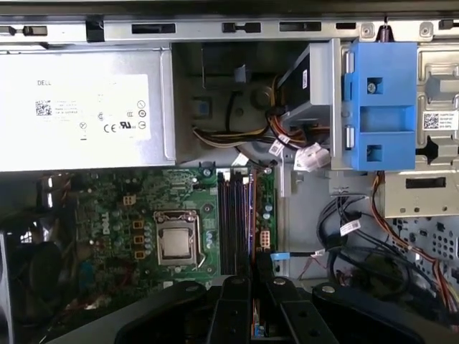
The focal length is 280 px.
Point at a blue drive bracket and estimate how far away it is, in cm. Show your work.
Position in the image: (380, 114)
Edge pixels: (379, 170), (380, 43)
Apparent size = √((380 - 379)² + (170 - 43)²) = 127 px
True size ≈ 8.1 cm
Depth = focal length × true size / apparent size = 280 × 8.1 / 127 = 17.9 cm
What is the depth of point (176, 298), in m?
0.099
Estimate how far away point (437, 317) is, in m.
0.222
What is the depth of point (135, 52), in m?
0.185
